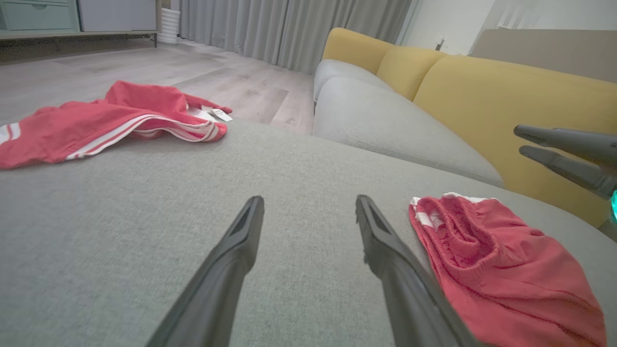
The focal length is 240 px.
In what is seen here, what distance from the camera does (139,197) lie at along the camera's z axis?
8.38 inches

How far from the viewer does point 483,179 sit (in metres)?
0.675

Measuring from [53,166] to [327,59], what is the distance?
282.9cm

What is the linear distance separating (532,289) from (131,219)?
0.345 metres

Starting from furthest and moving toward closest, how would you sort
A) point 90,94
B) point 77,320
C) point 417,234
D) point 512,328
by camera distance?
point 90,94
point 417,234
point 512,328
point 77,320

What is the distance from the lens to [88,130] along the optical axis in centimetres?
24.7

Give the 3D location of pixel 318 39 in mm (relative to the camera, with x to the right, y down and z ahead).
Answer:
(145, -2037, 3278)

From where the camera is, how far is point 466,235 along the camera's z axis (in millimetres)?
232

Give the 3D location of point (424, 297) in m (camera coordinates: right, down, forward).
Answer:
(0.031, 0.030, 0.061)

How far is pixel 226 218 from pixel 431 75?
162.3 centimetres

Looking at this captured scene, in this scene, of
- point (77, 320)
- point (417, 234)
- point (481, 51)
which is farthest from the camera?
point (481, 51)

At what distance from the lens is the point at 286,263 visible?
196 millimetres

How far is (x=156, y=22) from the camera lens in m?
2.289

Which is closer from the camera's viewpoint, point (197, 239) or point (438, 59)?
point (197, 239)

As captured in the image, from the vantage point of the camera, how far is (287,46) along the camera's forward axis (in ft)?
10.957

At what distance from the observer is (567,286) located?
195mm

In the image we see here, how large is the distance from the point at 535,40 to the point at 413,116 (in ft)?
2.834

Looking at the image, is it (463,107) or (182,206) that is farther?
(463,107)

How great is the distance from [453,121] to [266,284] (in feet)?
4.006

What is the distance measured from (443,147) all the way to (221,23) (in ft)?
12.045

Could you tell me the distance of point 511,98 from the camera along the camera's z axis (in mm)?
809

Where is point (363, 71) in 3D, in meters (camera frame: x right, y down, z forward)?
(0.488, -1.006, 2.093)

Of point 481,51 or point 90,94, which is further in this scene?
point 481,51
